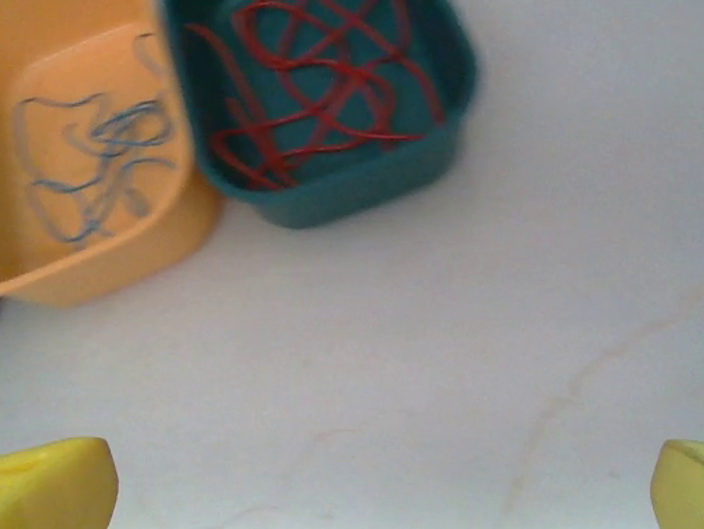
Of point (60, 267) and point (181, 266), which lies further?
point (181, 266)

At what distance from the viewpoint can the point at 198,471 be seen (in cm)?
30.3

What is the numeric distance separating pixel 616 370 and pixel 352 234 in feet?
0.551

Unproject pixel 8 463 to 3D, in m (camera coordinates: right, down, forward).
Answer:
(-0.052, 0.030, 0.084)

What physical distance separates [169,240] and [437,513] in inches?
8.24

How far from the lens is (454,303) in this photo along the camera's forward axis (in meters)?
0.308

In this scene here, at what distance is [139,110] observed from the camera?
0.404 metres

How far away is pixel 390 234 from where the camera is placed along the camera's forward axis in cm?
33.2

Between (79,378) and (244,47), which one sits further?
(244,47)

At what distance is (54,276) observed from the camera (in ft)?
0.978

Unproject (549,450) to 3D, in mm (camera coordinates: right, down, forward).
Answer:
(101, 95, 270)

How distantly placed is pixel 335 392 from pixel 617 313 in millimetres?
160

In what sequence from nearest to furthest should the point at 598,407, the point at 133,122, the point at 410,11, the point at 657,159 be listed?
the point at 598,407 < the point at 657,159 < the point at 410,11 < the point at 133,122

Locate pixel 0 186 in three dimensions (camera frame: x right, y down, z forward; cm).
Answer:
(-24.5, -5.4, 38.8)

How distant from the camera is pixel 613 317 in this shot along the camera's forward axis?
0.940 ft

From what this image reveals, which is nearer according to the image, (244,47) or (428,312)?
(428,312)

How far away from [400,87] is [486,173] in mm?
85

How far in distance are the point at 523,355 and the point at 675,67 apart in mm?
211

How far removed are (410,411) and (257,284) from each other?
0.397ft

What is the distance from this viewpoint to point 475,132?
0.346 meters

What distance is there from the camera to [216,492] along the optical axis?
29.7cm

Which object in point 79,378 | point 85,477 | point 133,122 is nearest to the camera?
point 85,477

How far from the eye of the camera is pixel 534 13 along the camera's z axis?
0.371m
